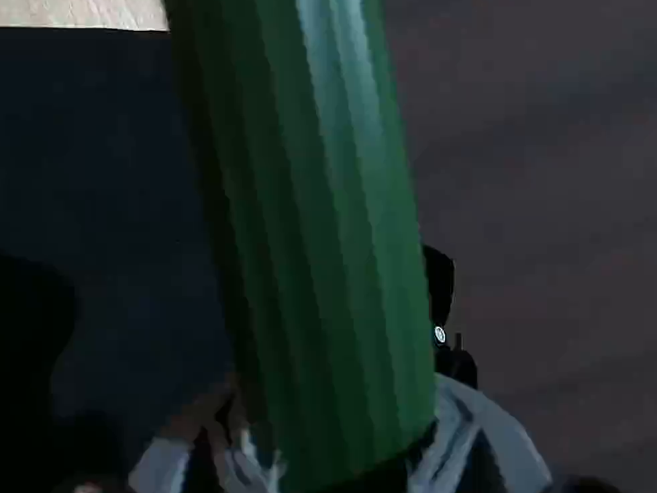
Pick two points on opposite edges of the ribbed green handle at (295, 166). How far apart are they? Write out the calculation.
Actual size ≈ 2.8 cm
Opposite edges: (200, 184), (403, 146)
Apparent size = √((403 - 200)² + (184 - 146)²) = 207 px
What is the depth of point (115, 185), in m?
0.167
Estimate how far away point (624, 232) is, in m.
1.062
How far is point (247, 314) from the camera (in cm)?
8.7
